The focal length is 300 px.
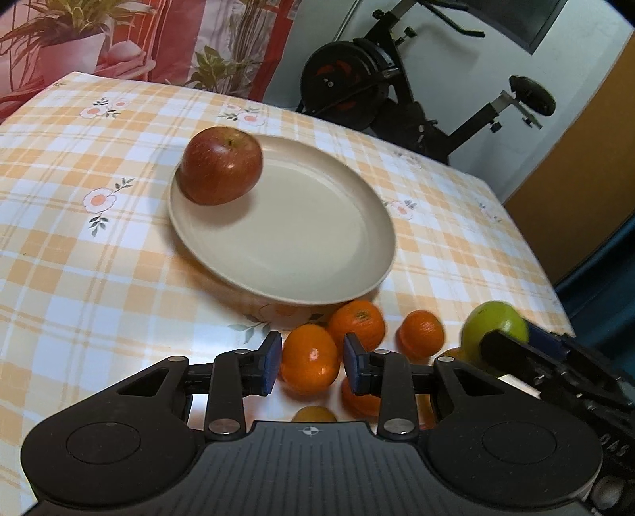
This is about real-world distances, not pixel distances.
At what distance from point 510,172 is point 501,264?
3.604 ft

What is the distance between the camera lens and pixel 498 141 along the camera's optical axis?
109.1 centimetres

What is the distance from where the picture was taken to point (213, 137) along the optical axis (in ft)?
0.64

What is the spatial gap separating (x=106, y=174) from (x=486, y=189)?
0.67 meters

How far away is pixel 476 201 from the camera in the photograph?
0.47 metres

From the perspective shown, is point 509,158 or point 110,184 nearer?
point 110,184

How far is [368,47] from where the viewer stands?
999 millimetres

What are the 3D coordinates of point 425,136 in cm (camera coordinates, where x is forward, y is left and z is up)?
(105.4, -46.2, 53.5)

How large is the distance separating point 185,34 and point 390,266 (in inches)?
27.47

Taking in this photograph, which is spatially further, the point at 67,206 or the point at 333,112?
the point at 333,112

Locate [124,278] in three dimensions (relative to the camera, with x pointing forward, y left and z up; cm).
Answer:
(17.1, 12.6, -0.6)

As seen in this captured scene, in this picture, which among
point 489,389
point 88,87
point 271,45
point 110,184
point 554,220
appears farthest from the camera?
point 271,45

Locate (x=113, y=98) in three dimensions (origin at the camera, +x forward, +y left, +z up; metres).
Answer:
(0.284, 0.266, 0.229)

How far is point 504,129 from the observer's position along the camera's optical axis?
1044 mm

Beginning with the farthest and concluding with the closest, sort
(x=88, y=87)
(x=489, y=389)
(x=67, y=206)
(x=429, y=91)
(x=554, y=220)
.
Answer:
1. (x=429, y=91)
2. (x=554, y=220)
3. (x=88, y=87)
4. (x=67, y=206)
5. (x=489, y=389)

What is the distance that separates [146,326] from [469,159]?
1.49m

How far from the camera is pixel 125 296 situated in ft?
0.54

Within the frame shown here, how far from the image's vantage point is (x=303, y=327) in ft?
0.53

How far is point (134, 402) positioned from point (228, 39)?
861 millimetres

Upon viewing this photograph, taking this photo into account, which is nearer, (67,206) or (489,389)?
(489,389)

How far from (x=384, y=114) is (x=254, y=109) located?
3.283 feet

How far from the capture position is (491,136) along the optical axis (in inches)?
43.38

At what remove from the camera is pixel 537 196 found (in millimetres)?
659
